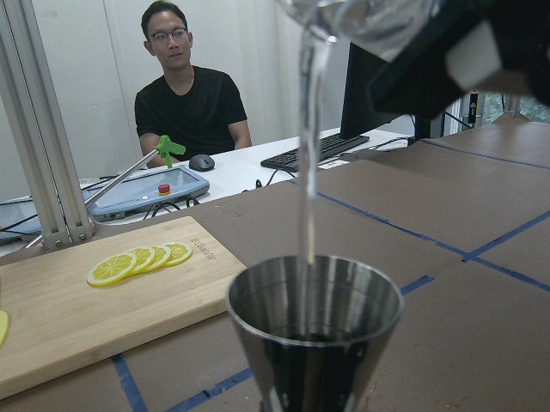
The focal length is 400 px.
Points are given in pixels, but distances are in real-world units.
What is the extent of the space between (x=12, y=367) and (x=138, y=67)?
231.0 centimetres

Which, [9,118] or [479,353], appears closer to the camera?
[479,353]

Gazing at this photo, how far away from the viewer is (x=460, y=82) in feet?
0.313

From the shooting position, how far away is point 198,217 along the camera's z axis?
2.160ft

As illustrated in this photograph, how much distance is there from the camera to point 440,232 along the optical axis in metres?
0.551

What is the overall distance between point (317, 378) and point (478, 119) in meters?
1.286

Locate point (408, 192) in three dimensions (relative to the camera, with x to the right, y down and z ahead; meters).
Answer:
(0.232, -0.027, 0.696)

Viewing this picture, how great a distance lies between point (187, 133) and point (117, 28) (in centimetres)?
99.2

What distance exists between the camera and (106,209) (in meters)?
0.932

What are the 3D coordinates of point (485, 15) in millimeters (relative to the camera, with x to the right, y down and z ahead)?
(41, -38, 78)

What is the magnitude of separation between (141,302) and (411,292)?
0.285m

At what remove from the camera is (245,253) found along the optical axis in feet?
1.748

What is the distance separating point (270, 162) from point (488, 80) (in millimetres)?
1168

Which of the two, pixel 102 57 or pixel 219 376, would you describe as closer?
pixel 219 376

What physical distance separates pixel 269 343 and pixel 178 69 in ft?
5.636

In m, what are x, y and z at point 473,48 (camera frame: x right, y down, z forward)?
(0.042, -0.034, 0.085)

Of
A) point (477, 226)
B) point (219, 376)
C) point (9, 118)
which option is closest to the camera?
point (219, 376)

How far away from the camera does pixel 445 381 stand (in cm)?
31.5

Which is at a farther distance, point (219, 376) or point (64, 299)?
point (64, 299)

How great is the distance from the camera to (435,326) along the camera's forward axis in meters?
0.375

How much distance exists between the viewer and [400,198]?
0.673m

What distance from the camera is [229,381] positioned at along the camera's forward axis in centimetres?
33.0

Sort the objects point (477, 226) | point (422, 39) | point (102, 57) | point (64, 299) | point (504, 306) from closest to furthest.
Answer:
point (422, 39) → point (504, 306) → point (64, 299) → point (477, 226) → point (102, 57)
